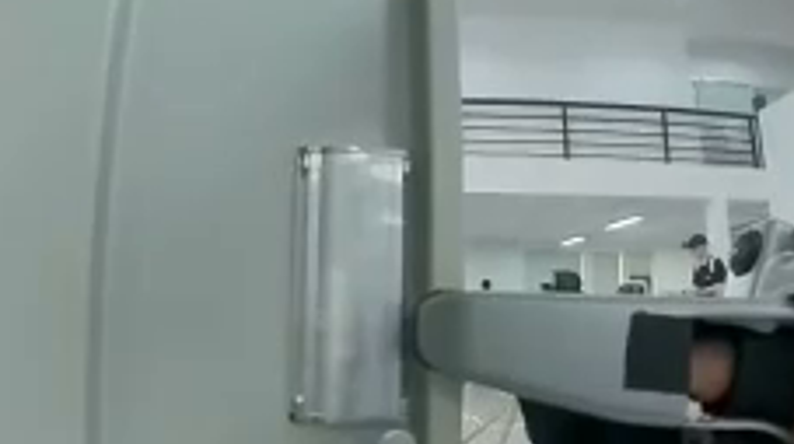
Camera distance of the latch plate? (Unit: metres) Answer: Looks like 0.178 meters.
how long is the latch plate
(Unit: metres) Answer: It's about 0.097 meters long.
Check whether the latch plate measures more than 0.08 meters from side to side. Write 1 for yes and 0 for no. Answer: 0
